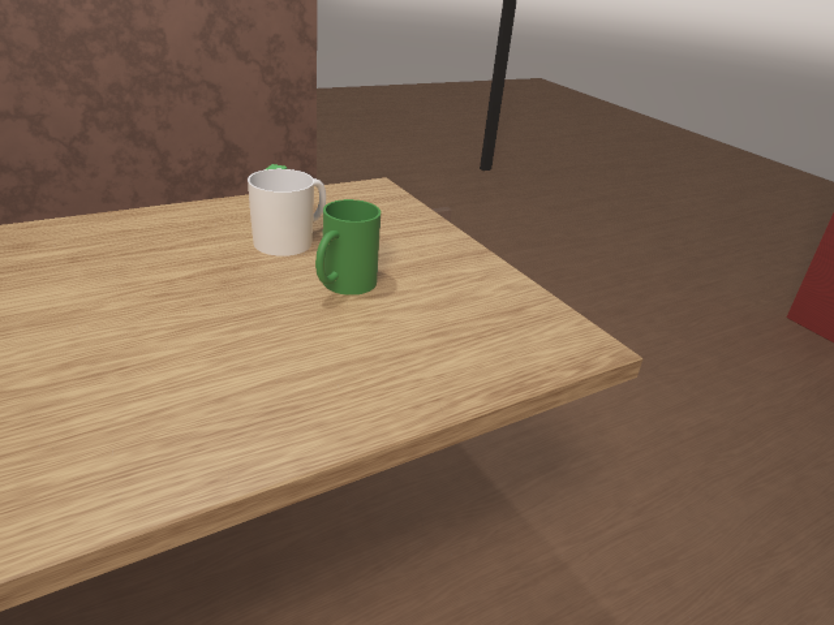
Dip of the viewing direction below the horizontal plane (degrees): 31
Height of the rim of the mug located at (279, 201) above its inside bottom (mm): 88
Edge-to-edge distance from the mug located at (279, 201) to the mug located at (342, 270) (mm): 61
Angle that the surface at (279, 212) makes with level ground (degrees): 89
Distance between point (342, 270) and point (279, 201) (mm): 131
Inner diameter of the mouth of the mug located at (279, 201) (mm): 81
